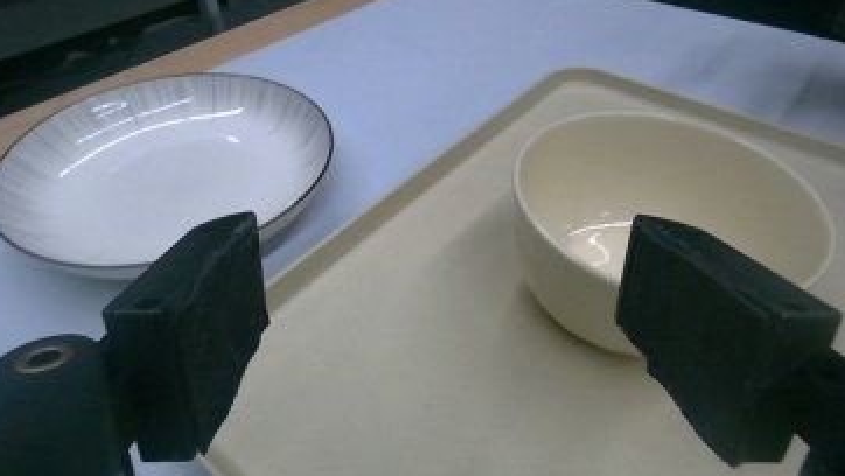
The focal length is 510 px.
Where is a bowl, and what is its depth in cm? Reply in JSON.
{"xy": [610, 166], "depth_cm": 26.7}
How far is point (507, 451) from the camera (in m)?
0.199
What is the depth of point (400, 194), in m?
0.289
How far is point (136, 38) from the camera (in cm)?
186.3
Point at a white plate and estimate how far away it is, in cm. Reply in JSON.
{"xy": [176, 150], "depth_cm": 32.4}
